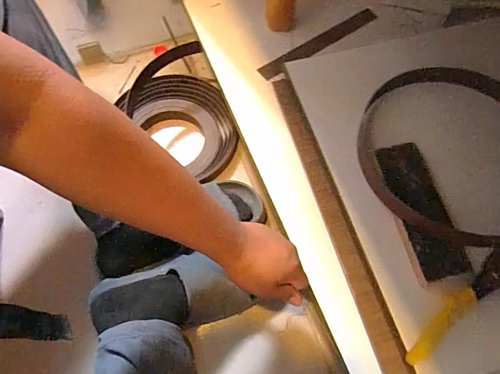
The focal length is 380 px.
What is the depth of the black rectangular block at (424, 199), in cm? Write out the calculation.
Edges: (396, 144), (450, 276)
Physical size ≈ 17.0 cm
Size in pixels = √((450 - 396)² + (276 - 144)²) = 143 px
Depth = focal length · physical size / size in pixels = 380 · 17.0 / 143 = 45.2 cm
